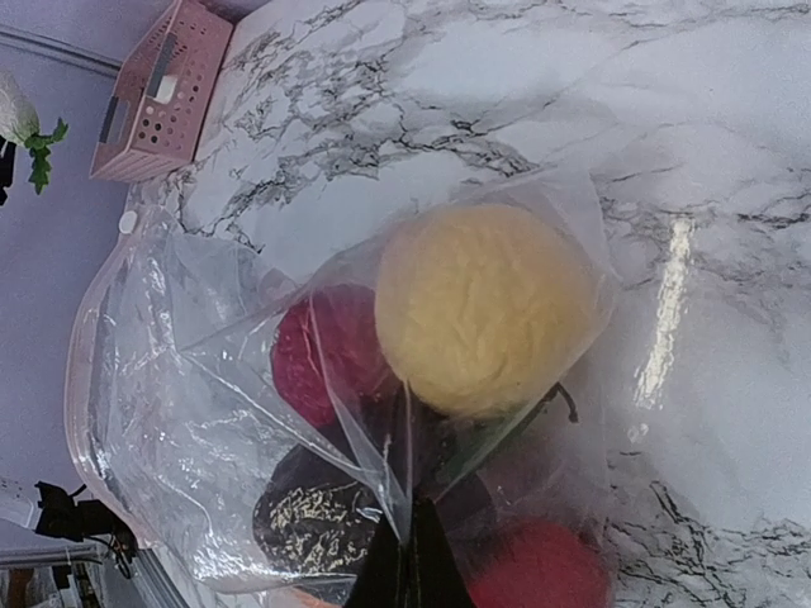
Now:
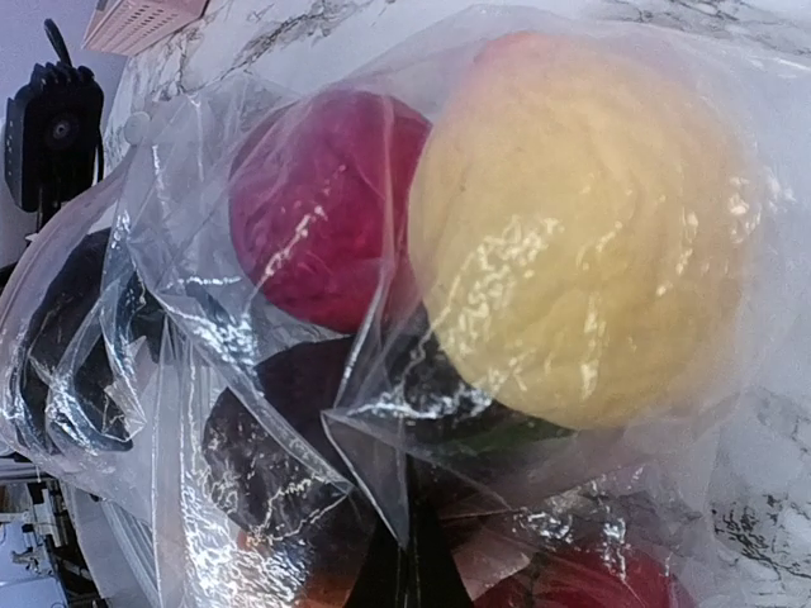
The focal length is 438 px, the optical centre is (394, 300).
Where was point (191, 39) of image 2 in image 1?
[186, 182]
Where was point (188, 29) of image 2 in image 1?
[182, 171]
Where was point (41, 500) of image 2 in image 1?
[66, 585]
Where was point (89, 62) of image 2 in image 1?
[96, 186]
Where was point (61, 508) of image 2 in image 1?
[88, 592]
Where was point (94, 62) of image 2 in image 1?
[100, 186]
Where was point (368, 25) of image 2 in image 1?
[315, 199]
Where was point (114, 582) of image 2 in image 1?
out of view
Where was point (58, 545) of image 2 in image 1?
out of view
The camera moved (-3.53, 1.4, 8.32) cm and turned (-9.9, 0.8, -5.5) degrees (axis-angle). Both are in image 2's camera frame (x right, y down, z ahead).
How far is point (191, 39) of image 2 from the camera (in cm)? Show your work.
Match in image 1: (186, 182)
Lens distortion: too large to triangulate
Estimated depth ~ 33.6 cm
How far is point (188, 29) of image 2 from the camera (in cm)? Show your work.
Match in image 1: (182, 171)
Lens distortion: too large to triangulate
Estimated depth ~ 34.8 cm
